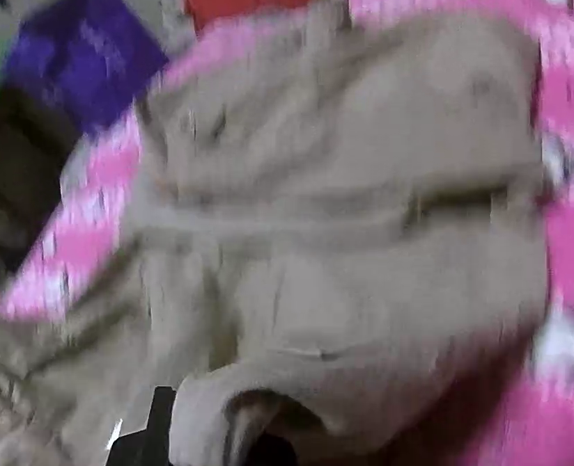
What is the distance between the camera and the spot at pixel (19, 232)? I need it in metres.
2.122 m
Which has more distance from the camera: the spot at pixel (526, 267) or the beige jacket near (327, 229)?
The beige jacket near (327, 229)
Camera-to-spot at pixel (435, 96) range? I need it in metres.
0.314 m
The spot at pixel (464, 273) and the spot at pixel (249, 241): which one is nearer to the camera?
The spot at pixel (464, 273)
